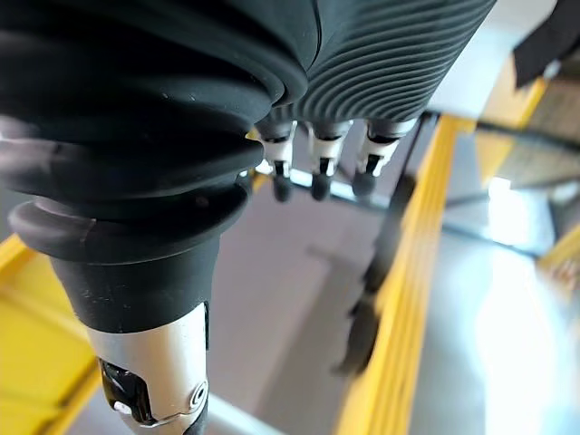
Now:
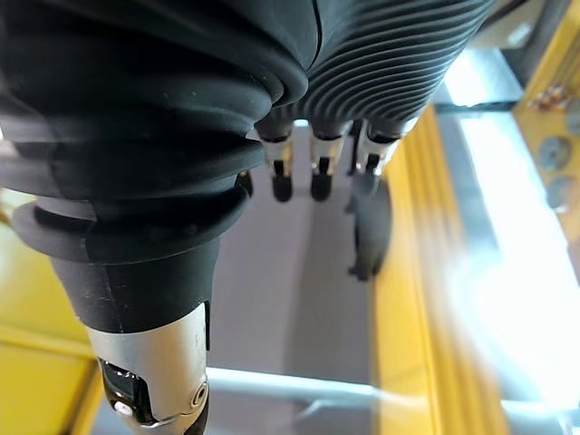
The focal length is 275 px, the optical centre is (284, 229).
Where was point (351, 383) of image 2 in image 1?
out of view
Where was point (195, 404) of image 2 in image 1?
on the gripper
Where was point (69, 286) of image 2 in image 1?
on the gripper
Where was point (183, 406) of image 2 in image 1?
on the gripper
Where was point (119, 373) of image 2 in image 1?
on the gripper
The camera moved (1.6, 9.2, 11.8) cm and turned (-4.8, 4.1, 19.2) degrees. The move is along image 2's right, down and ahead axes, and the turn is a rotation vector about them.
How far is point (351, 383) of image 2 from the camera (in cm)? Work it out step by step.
Same point in image 1: out of view, so can't triangulate
Estimated depth ~ 86.7 cm
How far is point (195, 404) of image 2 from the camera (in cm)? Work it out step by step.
Same point in image 1: it moves with the camera, so can't triangulate
Estimated depth ~ 10.2 cm
